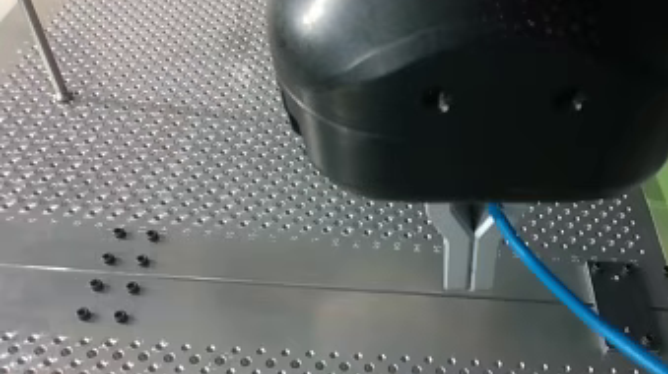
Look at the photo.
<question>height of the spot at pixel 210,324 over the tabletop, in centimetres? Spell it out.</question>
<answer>zero centimetres</answer>
